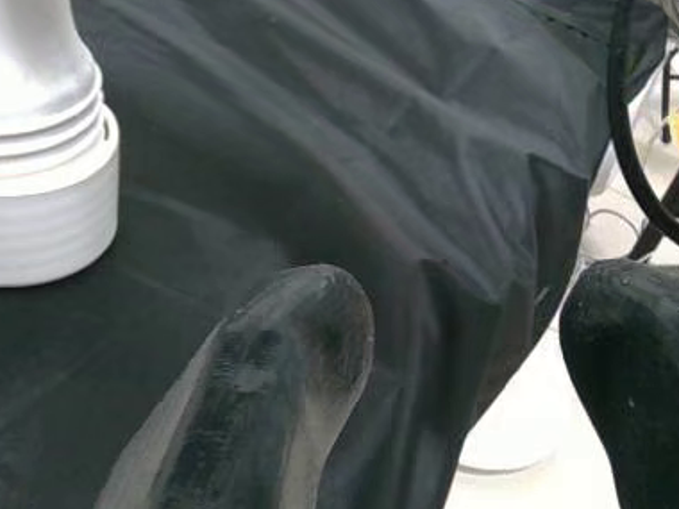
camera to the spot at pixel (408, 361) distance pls around 218 mm
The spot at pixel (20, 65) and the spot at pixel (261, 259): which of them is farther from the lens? the spot at pixel (261, 259)
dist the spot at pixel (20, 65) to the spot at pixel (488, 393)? around 167 mm
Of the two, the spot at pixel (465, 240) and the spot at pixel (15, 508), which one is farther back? the spot at pixel (465, 240)
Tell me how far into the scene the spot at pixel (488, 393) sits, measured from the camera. around 239 mm
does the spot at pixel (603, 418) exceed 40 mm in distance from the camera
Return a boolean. true
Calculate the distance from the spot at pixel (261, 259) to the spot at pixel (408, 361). around 54 mm
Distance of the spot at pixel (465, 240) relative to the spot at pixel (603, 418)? around 177 mm
